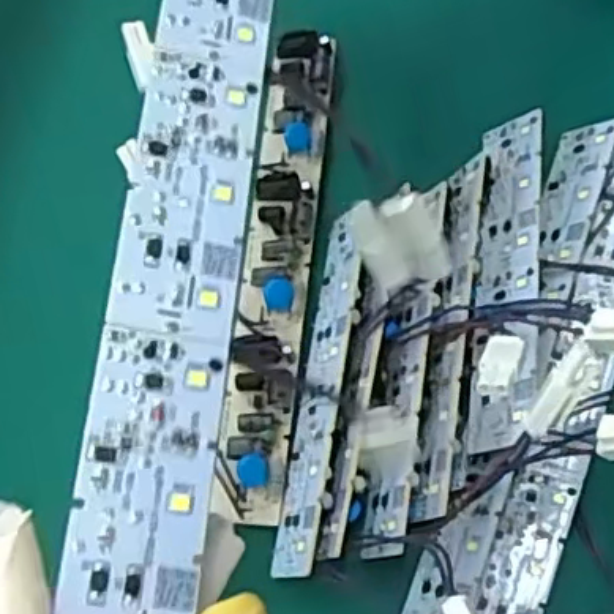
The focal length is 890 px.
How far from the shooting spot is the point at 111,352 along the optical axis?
0.165 m

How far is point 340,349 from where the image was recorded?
0.293m

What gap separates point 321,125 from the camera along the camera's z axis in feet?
1.131

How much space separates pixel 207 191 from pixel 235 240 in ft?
0.039

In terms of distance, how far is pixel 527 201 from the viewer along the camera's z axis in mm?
310

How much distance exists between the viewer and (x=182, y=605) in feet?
0.495

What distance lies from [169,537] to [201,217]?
0.065 metres

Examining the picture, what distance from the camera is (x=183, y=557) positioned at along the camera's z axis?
0.507 ft

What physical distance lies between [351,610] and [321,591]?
1.1 centimetres

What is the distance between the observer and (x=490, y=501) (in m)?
0.276

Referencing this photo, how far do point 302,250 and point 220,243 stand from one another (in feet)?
0.476

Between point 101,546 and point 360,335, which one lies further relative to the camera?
point 360,335

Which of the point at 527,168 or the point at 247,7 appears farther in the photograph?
the point at 527,168

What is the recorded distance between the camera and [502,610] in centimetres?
26.7

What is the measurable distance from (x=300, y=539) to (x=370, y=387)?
2.10 inches

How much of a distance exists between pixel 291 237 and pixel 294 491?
94 mm

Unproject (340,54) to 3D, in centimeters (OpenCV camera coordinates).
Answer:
(1.3, -9.9, 36.0)

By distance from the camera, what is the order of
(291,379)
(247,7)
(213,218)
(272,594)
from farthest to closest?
(291,379), (272,594), (247,7), (213,218)

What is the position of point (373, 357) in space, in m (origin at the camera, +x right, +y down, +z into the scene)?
(0.021, 0.017, 0.288)

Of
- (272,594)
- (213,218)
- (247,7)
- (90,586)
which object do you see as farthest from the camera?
(272,594)

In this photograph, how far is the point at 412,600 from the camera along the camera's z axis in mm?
271

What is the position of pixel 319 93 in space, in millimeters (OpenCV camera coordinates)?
(5, -81, 351)

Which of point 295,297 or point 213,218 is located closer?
point 213,218
